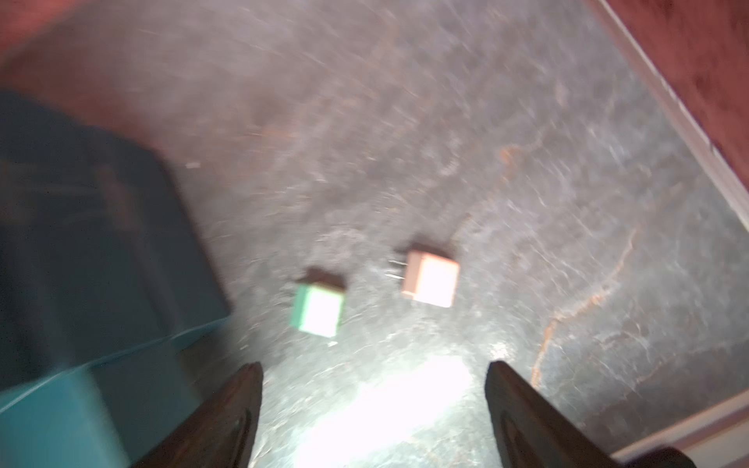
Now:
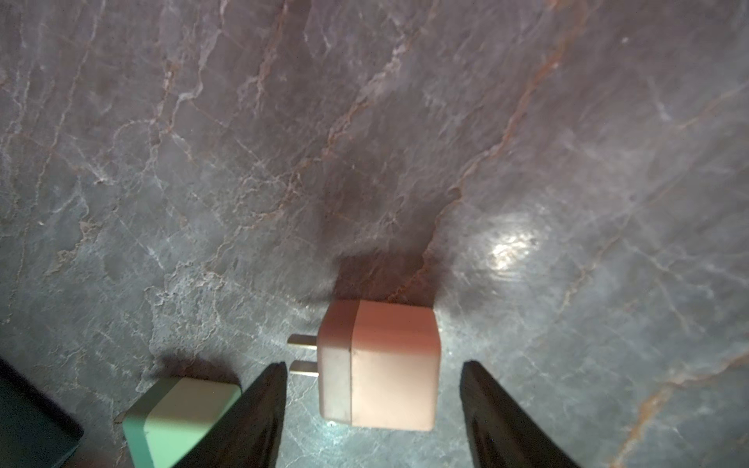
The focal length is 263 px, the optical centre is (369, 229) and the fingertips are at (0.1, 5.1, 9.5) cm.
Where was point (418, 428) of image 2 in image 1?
[444, 304]
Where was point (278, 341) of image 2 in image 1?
[375, 269]
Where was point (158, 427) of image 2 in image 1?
[318, 289]
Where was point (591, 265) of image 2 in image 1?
[519, 254]
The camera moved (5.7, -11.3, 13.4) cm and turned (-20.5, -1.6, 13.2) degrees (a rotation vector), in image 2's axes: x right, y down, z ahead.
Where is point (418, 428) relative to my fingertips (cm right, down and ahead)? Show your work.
Same point in image 1: (444, 304)
Lens distortion: small
Without the rotation = (444, 304) rotated by (20.5, 1.6, -13.2) degrees = (454, 189)
Shift in y = 189 - 428 = -239 px
Pixels from centre = 189 - 229 = -40 px
Depth = (focal length × move down - pixels from centre × move ahead) / shift = (263 × (-11.3) - (-40) × 13.4) / (-239) = (-2971.9 - (-536)) / (-239) = -2435.9 / (-239) = 10.2 cm
Right of the camera ≈ 1.9 cm
Down from the camera ≈ 7.2 cm
Offset = (right, down, depth) - fingertips = (1.9, 7.2, 10.2) - (0.1, 5.1, 9.5) = (1.8, 2.1, 0.7) cm
Between the fingers? no
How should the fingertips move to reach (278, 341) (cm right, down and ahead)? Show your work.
Same point in image 1: (375, 269)
Lens distortion: small
Without the rotation = (375, 269) rotated by (20.5, 1.6, -13.2) degrees = (381, 171)
Shift in y = 171 - 341 = -170 px
Pixels from centre = 171 - 229 = -58 px
Depth = (focal length × move down - pixels from centre × move ahead) / shift = (263 × (-11.3) - (-58) × 13.4) / (-170) = (-2971.9 - (-777.2)) / (-170) = -2194.7 / (-170) = 12.9 cm
Right of the camera ≈ -4.5 cm
Down from the camera ≈ 5.1 cm
Offset = (right, down, depth) - fingertips = (-4.5, 5.1, 12.9) - (0.1, 5.1, 9.5) = (-4.6, 0.0, 3.4) cm
Between the fingers? no
